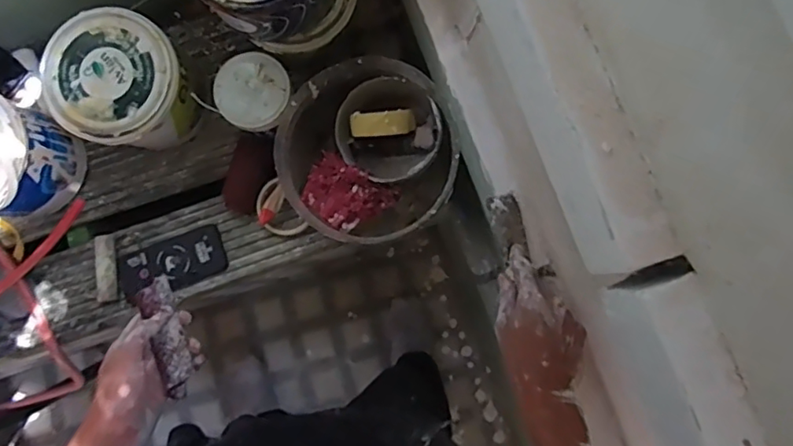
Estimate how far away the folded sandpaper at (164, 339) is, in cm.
57.5
